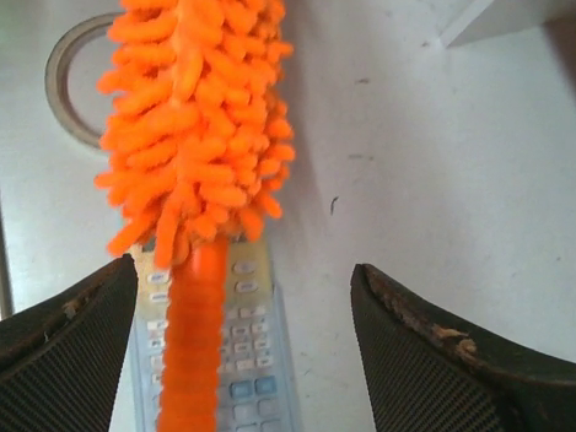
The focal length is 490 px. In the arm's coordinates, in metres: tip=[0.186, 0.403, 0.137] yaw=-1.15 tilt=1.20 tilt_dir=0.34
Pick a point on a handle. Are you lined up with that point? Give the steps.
Handle: at (197, 293)
Where the gripper would land if lowered straight down: (219, 294)
Error right in the image ≈ -0.009 m
Error up in the image ≈ 0.000 m
Image right, in the arm's axes = (cos(yaw), sin(yaw)) = (cos(-1.15), sin(-1.15)) = (0.408, -0.913)
Image up, in the arm's axes = (-sin(yaw), cos(yaw)) = (0.913, 0.408)
Move = error right · image right + error up · image up = -0.009 · (0.408, -0.913) + 0.000 · (0.913, 0.408) = (-0.004, 0.008) m
Target = tip + move = (0.186, 0.403) + (-0.004, 0.008) = (0.182, 0.411) m
Distance to move = √((-0.004)² + 0.008²) = 0.009 m
Lined up (within 0.02 m)? 0.009 < 0.02, so yes
